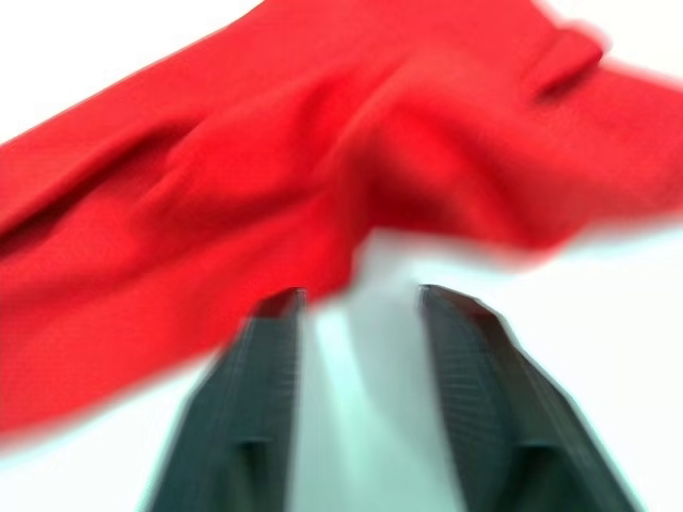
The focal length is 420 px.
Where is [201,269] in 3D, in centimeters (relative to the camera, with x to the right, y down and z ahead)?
(-3.8, 0.4, 11.3)

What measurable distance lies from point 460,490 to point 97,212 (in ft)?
0.385

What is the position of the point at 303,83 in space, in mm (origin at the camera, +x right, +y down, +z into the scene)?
(-11, -47, 115)

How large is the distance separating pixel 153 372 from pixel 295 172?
0.063 m

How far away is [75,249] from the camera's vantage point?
0.118 meters

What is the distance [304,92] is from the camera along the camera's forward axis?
0.370 ft

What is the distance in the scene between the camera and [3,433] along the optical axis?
107 mm

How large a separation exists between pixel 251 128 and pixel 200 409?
0.241ft

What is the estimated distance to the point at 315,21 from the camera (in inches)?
5.15

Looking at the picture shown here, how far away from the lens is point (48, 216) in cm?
12.4

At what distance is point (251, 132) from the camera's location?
0.361 feet

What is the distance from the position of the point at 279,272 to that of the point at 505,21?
9.4cm

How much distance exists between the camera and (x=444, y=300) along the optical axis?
0.086m

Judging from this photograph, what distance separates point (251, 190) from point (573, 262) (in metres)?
0.083

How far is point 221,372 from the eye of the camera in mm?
69

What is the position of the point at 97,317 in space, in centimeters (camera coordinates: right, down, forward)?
(-6.7, 1.8, 11.4)

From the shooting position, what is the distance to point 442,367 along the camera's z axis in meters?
0.086

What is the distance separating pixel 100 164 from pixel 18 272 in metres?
0.038
